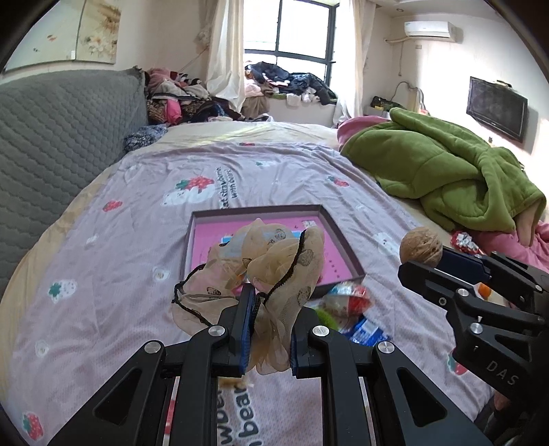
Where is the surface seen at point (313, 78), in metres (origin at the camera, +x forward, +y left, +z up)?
(2.347, -0.590, 2.206)

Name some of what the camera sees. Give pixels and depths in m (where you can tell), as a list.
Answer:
- shallow pink-lined box [337,236]: 0.427 m
- beige mesh scrunchie [274,260]

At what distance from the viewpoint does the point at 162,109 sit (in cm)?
135.3

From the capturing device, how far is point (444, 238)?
48.0cm

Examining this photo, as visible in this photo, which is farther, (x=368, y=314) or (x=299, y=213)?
(x=299, y=213)

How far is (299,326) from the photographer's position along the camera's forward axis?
0.09m

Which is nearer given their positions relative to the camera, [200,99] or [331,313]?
[331,313]

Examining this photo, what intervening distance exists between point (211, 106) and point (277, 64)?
72.49 inches

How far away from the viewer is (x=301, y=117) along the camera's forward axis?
2.58m

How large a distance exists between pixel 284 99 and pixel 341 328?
9.383 feet

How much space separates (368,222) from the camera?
1.637 ft

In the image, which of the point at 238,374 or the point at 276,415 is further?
the point at 276,415

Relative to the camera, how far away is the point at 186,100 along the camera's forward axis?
4.936ft

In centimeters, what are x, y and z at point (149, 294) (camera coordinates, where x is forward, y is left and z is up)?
(29.4, 19.8, -9.7)

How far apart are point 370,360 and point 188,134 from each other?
1405 millimetres

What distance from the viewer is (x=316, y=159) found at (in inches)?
31.51

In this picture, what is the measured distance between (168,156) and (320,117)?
8.353 feet

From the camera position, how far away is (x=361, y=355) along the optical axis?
2.67 inches
